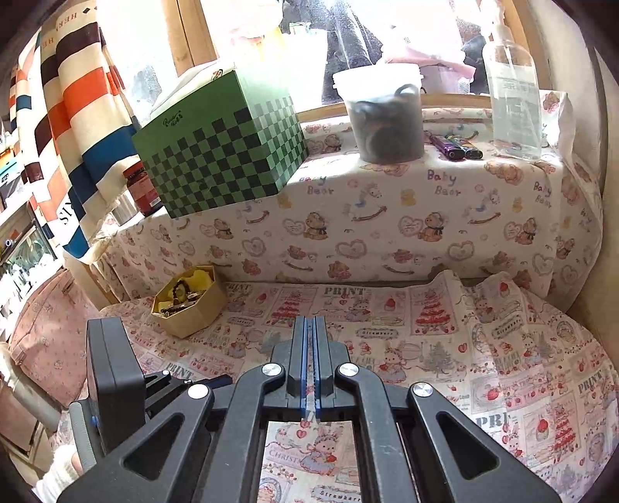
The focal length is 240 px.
How far off is pixel x=381, y=389 from whoever took this picture? No need to be exact. -> ~7 cm
Find the depth of pixel x=259, y=260. No need to be exact. -> ~33 cm
Which lies at a shorter distance from the camera: pixel x=354, y=462 or pixel x=360, y=194? -> pixel x=354, y=462
Guess how far pixel x=241, y=137 is from the lens. No need to be exact. -> ~19 cm
Find the distance between pixel x=279, y=223 and the camera. No need to be exact. -> ~28 cm
What's the camera's distance to pixel x=215, y=224? No need to be exact. -> ~30 cm
